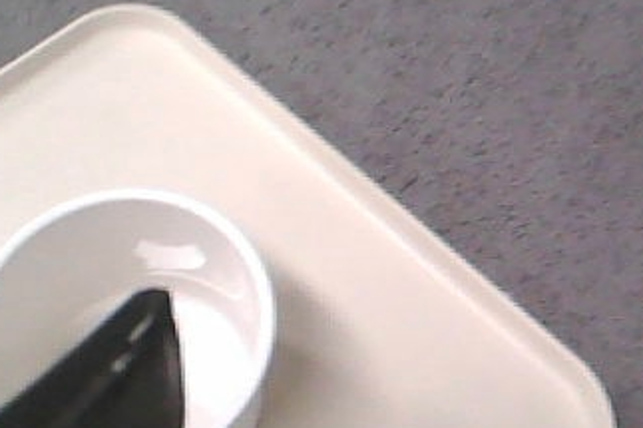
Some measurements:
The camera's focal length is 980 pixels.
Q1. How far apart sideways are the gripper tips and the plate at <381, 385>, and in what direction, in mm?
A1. 17 mm to the left

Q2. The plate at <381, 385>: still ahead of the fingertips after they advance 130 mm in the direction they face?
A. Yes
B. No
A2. A

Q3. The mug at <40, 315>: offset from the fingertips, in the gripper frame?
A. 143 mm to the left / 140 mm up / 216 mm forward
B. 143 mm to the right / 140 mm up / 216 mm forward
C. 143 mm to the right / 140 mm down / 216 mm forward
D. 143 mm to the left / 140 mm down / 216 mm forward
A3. D

